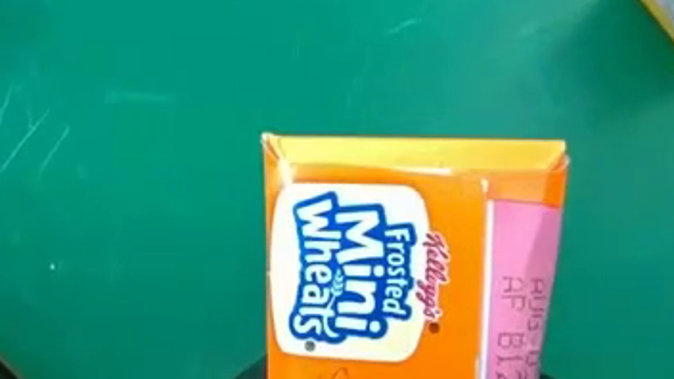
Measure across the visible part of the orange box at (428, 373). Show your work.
Actual span ≈ 3.7 cm
Edges: (267, 373), (539, 373)
Span in pixels = 539 - 267 = 272 px
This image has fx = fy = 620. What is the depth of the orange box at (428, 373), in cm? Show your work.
Depth = focal length × actual span / span in pixels = 620 × 3.7 / 272 = 8.4 cm
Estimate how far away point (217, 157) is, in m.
0.210
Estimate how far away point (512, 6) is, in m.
0.198
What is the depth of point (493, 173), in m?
0.079
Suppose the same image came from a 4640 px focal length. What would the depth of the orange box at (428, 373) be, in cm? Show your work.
Depth = focal length × actual span / span in pixels = 4640 × 3.7 / 272 = 63.1 cm
